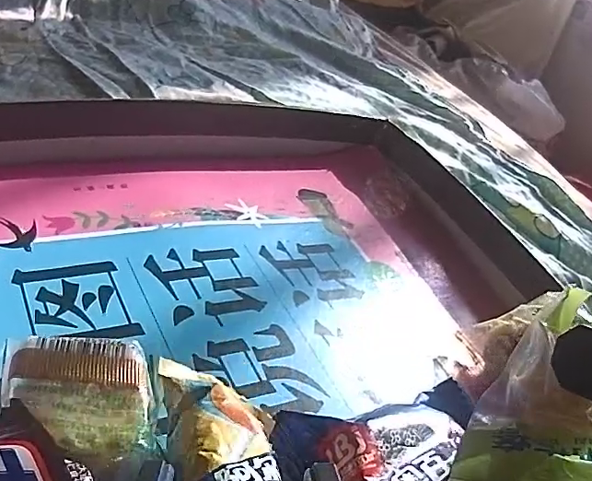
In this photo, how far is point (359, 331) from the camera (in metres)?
0.217

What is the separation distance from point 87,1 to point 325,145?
27.0cm

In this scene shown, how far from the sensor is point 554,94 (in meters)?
1.676

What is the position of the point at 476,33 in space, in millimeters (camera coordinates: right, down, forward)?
(555, -646, 1612)

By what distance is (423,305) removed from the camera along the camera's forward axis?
0.246m

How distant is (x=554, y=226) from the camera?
13.77 inches

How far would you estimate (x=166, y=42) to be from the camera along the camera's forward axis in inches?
17.45

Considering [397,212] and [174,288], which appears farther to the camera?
[397,212]

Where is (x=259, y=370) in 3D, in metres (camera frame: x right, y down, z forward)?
(-0.012, 0.043, 0.183)

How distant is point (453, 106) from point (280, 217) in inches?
13.75

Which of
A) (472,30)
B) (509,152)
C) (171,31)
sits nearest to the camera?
(171,31)

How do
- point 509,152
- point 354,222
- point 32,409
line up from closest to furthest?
point 32,409 → point 354,222 → point 509,152

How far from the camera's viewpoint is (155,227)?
22.3 cm

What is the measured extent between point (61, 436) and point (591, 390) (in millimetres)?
136

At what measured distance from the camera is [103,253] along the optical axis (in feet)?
0.661

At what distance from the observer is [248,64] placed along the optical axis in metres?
0.453

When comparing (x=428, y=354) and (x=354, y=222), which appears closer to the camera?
(x=428, y=354)

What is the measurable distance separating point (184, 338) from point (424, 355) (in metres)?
0.097

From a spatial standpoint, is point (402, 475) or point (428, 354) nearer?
point (402, 475)

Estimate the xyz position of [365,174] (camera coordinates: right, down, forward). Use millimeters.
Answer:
(38, -37, 314)

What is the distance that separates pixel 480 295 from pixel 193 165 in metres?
0.152

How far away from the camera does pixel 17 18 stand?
1.211 ft

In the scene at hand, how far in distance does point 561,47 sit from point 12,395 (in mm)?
1955
